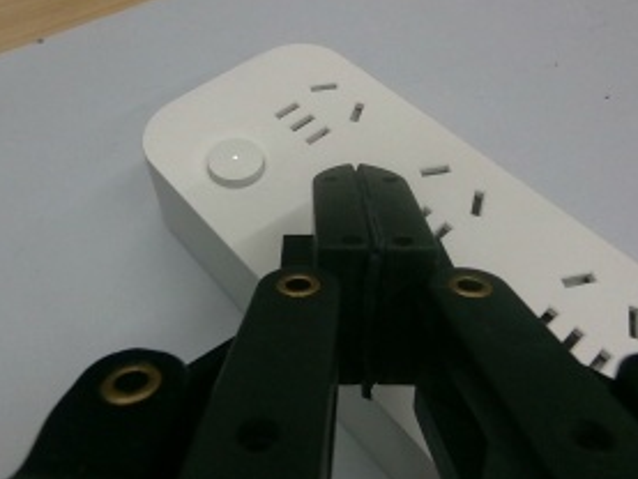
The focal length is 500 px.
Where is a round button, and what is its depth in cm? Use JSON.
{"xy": [233, 162], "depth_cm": 12.6}
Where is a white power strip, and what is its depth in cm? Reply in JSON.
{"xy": [291, 116], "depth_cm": 13.8}
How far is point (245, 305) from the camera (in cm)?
13.4
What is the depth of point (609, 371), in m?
0.099
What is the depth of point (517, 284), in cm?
11.0
